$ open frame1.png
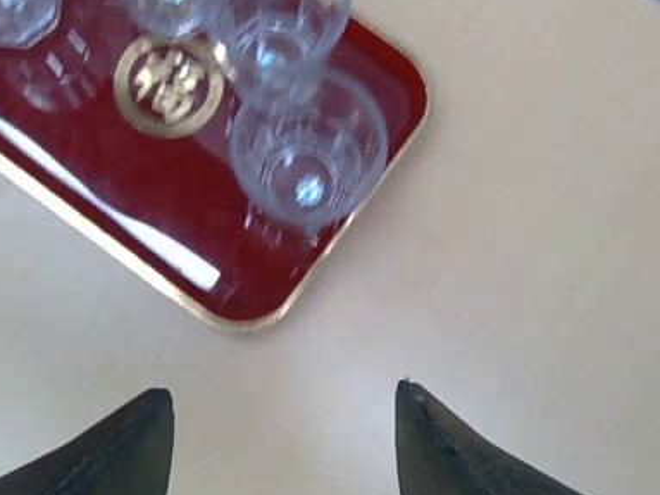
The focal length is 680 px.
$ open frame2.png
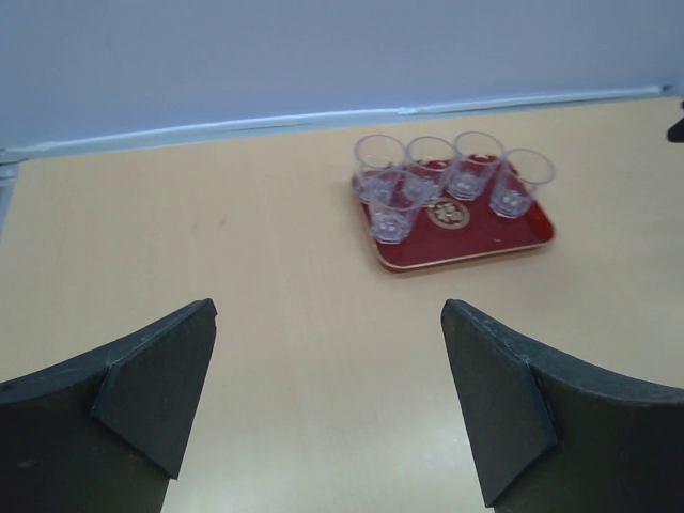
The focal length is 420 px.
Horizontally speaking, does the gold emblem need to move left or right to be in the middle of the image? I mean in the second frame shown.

left

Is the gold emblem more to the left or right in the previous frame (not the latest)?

left

